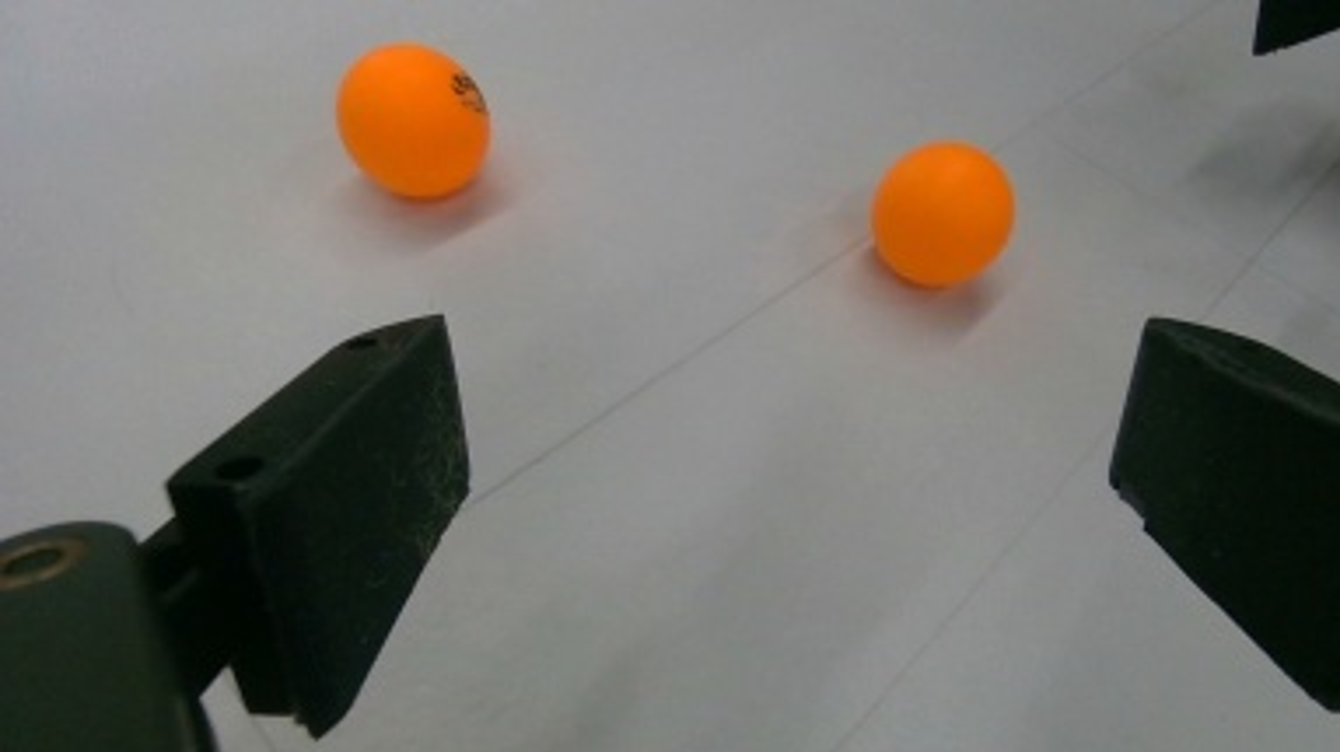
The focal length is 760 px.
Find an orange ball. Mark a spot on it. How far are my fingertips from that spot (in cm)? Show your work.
Where the fingertips would meet: pixel (774, 387), depth ≈ 10.8 cm
Orange ball: pixel (411, 110), depth ≈ 19.6 cm
Ahead = object depth − fingertip depth = 19.6 − 10.8 = 8.8 cm
Right of the fingertips ≈ -9.0 cm
Down from the fingertips ≈ -7.6 cm
Straight-line distance = √(ahead² + right² + down²) = √(8.8² + (-9.0)² + (-7.6)²) = 14.7 cm
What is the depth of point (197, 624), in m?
0.06
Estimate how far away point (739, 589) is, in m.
0.17
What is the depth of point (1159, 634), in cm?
17.5
